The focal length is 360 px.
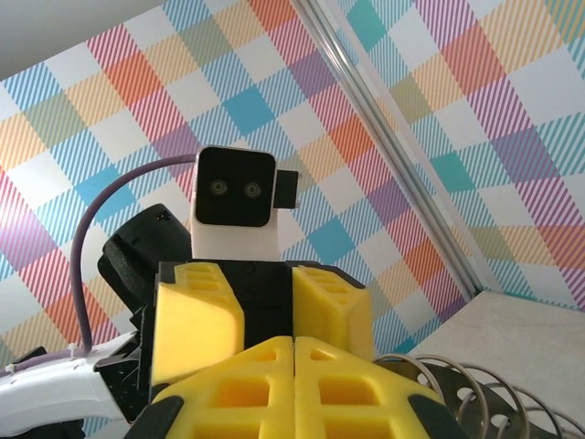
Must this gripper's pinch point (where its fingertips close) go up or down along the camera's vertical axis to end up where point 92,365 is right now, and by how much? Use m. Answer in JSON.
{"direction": "down", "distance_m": 0.088}

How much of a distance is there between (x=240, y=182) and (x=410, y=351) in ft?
2.434

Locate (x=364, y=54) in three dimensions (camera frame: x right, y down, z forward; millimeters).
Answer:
(164, -358, 770)

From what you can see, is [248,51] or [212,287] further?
[248,51]

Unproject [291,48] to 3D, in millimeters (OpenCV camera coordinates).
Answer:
(7, -394, 820)

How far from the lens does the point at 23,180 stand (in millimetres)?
695

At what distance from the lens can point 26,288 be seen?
27.23 inches

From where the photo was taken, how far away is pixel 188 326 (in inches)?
4.42

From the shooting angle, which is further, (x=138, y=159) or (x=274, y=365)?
(x=138, y=159)

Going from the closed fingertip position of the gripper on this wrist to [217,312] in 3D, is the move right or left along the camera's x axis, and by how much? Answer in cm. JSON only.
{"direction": "left", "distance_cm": 2.3}

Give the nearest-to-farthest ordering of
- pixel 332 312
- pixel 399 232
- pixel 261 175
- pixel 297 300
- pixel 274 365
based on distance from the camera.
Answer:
1. pixel 274 365
2. pixel 332 312
3. pixel 297 300
4. pixel 261 175
5. pixel 399 232

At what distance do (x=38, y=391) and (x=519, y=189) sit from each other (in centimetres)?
72.6

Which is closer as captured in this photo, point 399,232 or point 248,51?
point 248,51

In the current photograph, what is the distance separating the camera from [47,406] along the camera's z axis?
0.322 m

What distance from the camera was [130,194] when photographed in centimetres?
73.8

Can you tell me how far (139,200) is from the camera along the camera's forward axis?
0.742 m

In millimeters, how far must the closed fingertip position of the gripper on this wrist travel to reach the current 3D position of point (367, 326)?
51

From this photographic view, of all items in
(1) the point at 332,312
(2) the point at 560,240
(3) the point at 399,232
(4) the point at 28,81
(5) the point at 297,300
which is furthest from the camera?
(3) the point at 399,232

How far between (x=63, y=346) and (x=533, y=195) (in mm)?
911

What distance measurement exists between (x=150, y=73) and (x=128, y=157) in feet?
0.606

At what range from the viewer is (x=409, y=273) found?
0.874m

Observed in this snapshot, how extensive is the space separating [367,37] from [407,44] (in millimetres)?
109

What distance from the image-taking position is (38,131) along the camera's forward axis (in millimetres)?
703

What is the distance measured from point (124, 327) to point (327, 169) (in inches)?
21.77

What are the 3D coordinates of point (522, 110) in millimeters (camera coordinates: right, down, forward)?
(352, -166, 534)

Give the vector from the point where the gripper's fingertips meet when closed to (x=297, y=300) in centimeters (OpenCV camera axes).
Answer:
(0.3, 0.2, 7.5)

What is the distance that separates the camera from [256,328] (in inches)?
7.29
